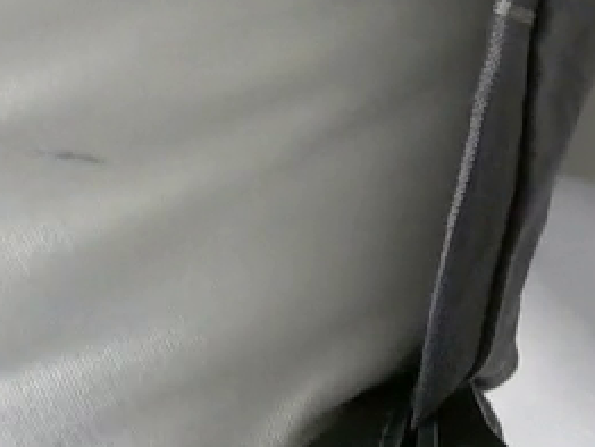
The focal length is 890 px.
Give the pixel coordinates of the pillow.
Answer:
[98, 125]

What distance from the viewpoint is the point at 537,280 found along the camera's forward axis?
17.30 inches

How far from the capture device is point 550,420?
1.374ft

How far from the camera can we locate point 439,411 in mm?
110

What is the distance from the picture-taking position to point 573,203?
0.430 metres
